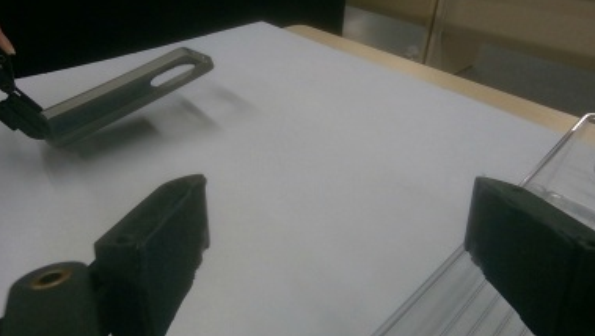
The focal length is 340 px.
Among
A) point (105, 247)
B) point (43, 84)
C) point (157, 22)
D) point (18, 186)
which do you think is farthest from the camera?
point (157, 22)

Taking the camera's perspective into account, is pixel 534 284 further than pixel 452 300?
No

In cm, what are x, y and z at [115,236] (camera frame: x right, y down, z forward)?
(-3.4, 1.3, 6.5)

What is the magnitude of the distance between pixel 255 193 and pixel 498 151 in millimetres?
239

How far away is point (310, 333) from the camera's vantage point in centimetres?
19.5

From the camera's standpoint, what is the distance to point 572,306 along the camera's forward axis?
6.4cm

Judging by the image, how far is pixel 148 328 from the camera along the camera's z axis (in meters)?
0.067

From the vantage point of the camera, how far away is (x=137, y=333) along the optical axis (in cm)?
6.7

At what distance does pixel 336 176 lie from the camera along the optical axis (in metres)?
0.302

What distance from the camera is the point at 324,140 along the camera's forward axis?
1.132 feet

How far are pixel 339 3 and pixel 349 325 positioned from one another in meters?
1.524

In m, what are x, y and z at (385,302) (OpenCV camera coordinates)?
(0.055, 0.083, 0.209)

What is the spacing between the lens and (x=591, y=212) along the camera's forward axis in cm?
26.5

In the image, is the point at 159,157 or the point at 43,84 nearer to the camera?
the point at 159,157

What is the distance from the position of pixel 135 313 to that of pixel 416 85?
0.440m

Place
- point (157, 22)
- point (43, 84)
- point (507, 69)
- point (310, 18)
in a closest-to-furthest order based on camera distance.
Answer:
point (43, 84), point (157, 22), point (310, 18), point (507, 69)

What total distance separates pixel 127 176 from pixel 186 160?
2.00 inches

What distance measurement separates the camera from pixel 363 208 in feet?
0.893

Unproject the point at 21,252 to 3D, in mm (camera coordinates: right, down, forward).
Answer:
(-193, 59, 241)

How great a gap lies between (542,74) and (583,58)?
795mm

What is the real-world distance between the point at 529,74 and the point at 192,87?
7.309 ft

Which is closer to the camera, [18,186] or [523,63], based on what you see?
[18,186]

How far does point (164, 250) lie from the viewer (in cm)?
7.0
